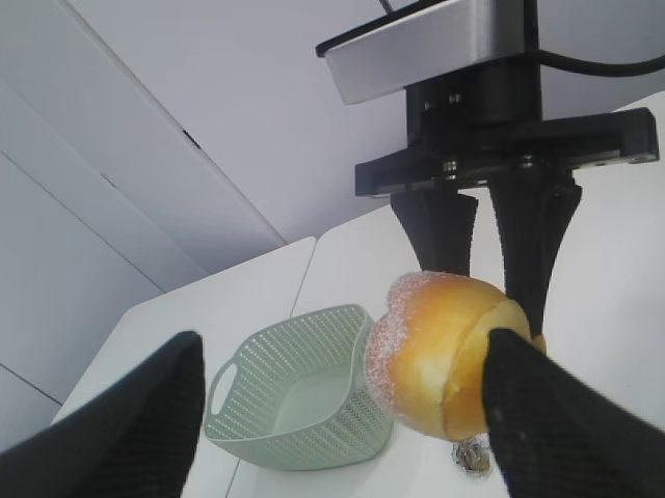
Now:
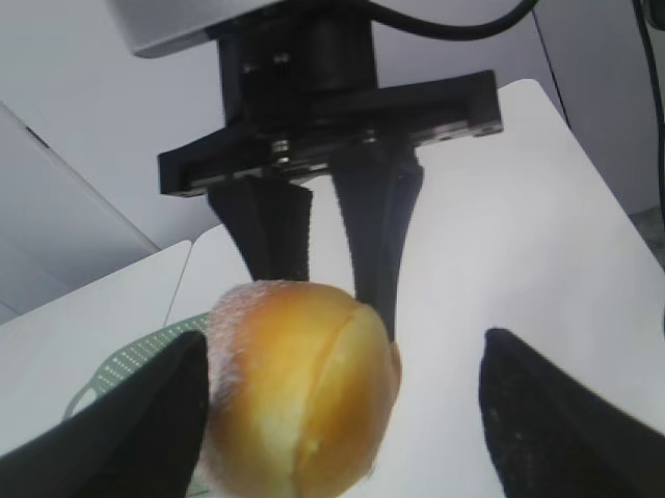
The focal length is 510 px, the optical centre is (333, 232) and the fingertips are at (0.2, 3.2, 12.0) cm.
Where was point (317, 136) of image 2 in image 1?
[482, 158]
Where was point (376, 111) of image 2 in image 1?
[536, 140]
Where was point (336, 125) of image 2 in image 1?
[499, 150]
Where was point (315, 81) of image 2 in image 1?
[483, 115]
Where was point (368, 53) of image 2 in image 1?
[533, 91]
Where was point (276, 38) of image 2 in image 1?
[452, 82]
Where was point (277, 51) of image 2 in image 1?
[452, 92]
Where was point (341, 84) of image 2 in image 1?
[506, 118]
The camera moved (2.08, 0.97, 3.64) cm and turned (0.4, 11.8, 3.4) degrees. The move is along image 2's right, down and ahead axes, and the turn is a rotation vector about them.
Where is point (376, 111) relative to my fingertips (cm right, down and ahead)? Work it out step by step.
In image 1: (536, 140)
Lens distortion: small
With the camera's turn undone = (536, 140) rotated by (-0.4, -11.8, -3.4) degrees = (417, 141)
Shift in x = 417 − 376 = 41 px
Pixels from centre = 417 − 333 = 84 px
Depth = (focal length × move right − pixels from centre × move ahead) / shift = (510 × 2.08 − 84 × 3.64) / 41 = (1060.8 − 305.76) / 41 = 755.04 / 41 = 18.4 cm
Right of the camera = (x − centre x) × depth / focal length = (376 − 333) × 18.4 / 510 = 1.6 cm
Down from the camera = (y − centre y) × depth / focal length = (111 − 232) × 18.4 / 510 = -4.4 cm
Offset = (right, down, depth) − fingertips = (1.6, -4.4, 18.4) − (0.2, 3.2, 12.0) = (1.4, -7.6, 6.4) cm
Between the fingers? no
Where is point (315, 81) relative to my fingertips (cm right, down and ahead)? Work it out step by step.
In image 1: (483, 115)
Lens distortion: small
With the camera's turn undone = (483, 115) rotated by (-0.4, -11.8, -3.4) degrees = (367, 118)
Shift in x = 367 − 315 = 52 px
Pixels from centre = 367 − 333 = 34 px
Depth = (focal length × move right − pixels from centre × move ahead) / shift = (510 × 2.08 − 34 × 3.64) / 52 = (1060.8 − 123.76) / 52 = 937.04 / 52 = 18.0 cm
Right of the camera = (x − centre x) × depth / focal length = (315 − 333) × 18.0 / 510 = -0.6 cm
Down from the camera = (y − centre y) × depth / focal length = (81 − 232) × 18.0 / 510 = -5.3 cm
Offset = (right, down, depth) − fingertips = (-0.6, -5.3, 18.0) − (0.2, 3.2, 12.0) = (-0.8, -8.5, 6.0) cm
Between the fingers? no
